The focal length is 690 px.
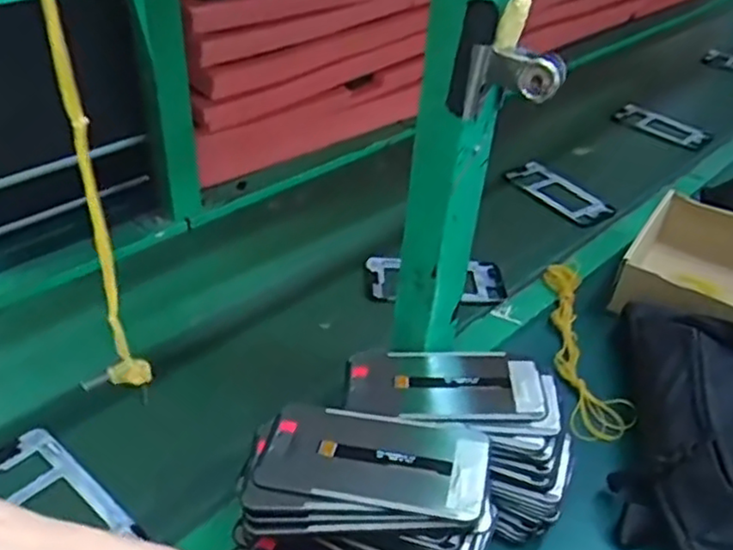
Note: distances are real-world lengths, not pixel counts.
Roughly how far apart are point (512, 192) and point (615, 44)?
87.9 centimetres

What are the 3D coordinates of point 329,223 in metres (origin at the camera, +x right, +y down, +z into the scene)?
(-0.051, -0.072, 0.952)

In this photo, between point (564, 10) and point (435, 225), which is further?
point (564, 10)

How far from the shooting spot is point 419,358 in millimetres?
588

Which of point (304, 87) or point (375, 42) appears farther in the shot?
point (304, 87)

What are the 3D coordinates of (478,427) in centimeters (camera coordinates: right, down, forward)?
(8.5, 11.7, 52.6)

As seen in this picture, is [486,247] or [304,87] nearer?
[486,247]

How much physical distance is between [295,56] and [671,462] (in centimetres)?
75.9

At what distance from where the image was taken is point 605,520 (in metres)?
0.564

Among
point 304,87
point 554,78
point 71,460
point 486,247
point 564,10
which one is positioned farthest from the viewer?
point 564,10

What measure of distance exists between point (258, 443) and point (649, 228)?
0.574 meters

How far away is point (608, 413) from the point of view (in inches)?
25.23

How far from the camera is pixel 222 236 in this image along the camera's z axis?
2.865 feet

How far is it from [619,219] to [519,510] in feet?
1.833

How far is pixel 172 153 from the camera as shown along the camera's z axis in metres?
0.793

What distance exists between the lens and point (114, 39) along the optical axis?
73.4cm

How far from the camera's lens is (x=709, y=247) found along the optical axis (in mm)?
845

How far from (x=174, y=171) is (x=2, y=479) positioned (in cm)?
38.7

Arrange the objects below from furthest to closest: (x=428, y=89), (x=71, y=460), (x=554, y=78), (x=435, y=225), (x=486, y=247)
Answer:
1. (x=486, y=247)
2. (x=71, y=460)
3. (x=435, y=225)
4. (x=428, y=89)
5. (x=554, y=78)

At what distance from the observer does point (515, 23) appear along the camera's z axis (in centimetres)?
42.0

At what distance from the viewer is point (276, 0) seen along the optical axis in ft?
3.083

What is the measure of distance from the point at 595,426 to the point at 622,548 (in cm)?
12.4

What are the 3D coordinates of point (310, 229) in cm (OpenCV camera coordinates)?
(-7.7, -6.3, 94.9)
